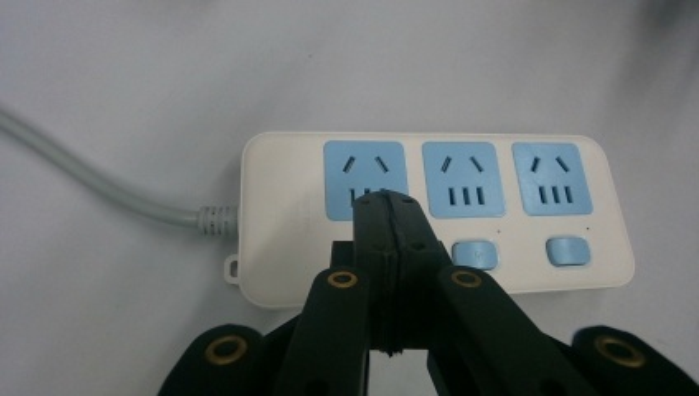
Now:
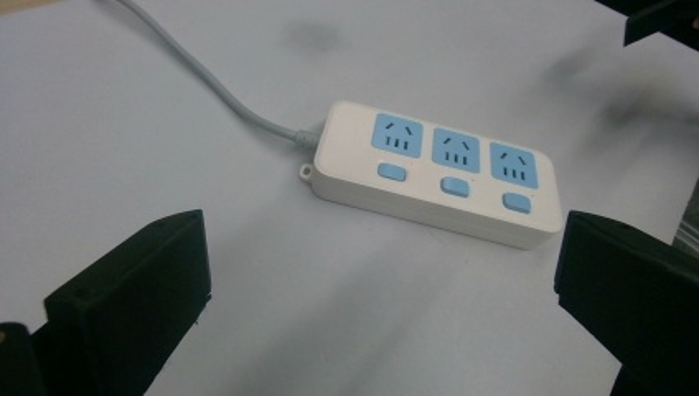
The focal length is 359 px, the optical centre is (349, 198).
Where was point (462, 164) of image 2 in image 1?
[477, 204]
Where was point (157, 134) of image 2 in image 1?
out of view
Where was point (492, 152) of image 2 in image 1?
[517, 164]
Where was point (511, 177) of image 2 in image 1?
[553, 203]
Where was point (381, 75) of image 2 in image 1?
[311, 29]
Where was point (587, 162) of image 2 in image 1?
[632, 103]
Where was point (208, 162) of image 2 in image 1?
[73, 298]
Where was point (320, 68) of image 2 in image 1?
[209, 45]
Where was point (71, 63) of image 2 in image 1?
out of view
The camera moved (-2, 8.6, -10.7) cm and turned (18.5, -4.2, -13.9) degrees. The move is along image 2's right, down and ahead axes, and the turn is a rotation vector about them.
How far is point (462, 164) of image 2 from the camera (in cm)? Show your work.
Same point in image 1: (477, 204)
Lens distortion: small
Corrected for the turn = (477, 204) rotated by (-18.5, 4.2, 13.9) degrees = (498, 364)
Disparity in y = 364 - 164 = 200 px
Pixels from centre = 364 - 198 = 166 px
Depth = (focal length × move down - pixels from centre × move ahead) / disparity = (359 × 8.6 - 166 × (-10.7)) / 200 = (3087.4 - (-1776.2)) / 200 = 4863.6 / 200 = 24.3 cm
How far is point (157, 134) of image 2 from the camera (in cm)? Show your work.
Same point in image 1: out of view, so can't triangulate
Depth ≈ 25.6 cm
